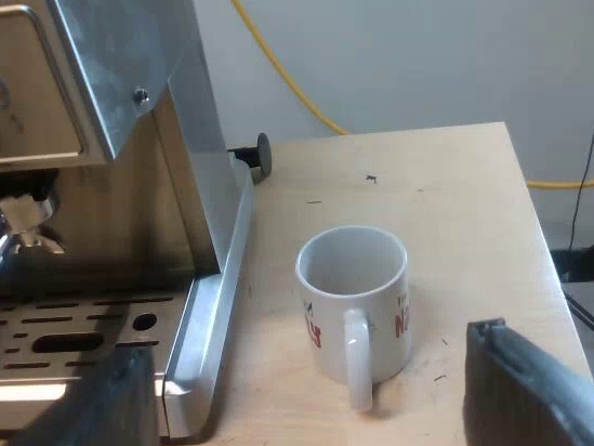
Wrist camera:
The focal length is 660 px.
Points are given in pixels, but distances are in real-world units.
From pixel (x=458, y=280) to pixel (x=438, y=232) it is 7 centimeters.
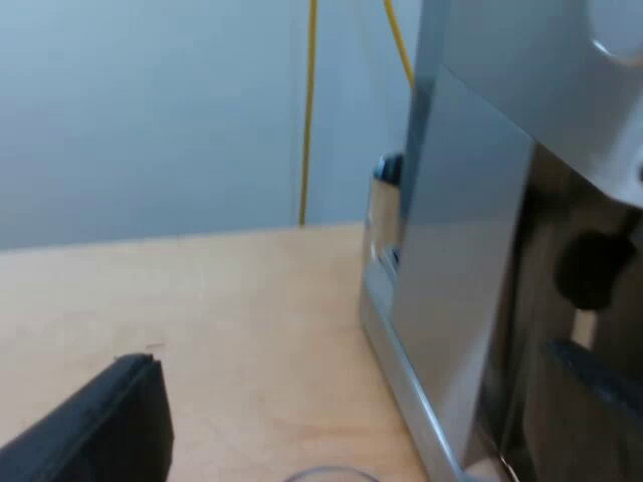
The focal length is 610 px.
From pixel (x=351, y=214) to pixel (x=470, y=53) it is 88 centimeters.
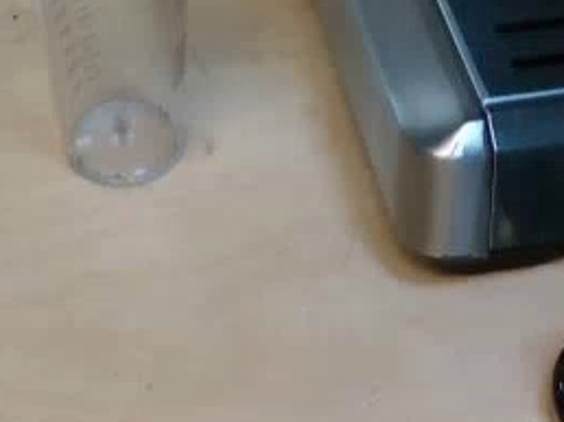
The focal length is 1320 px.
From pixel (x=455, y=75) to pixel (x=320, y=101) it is 8 centimeters.
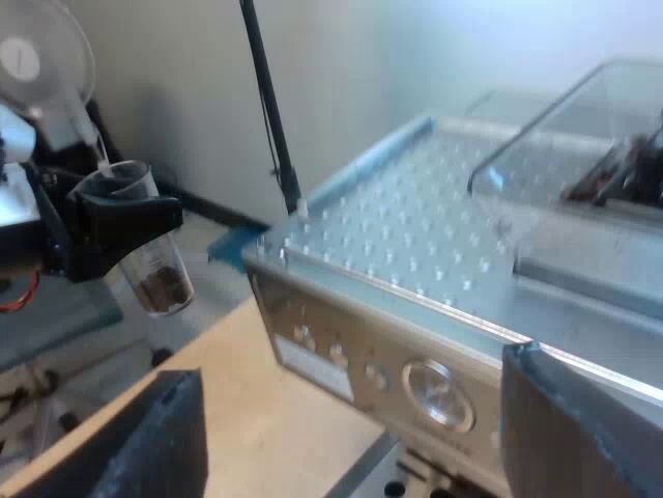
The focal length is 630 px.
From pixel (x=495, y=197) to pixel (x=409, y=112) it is 123 centimeters.
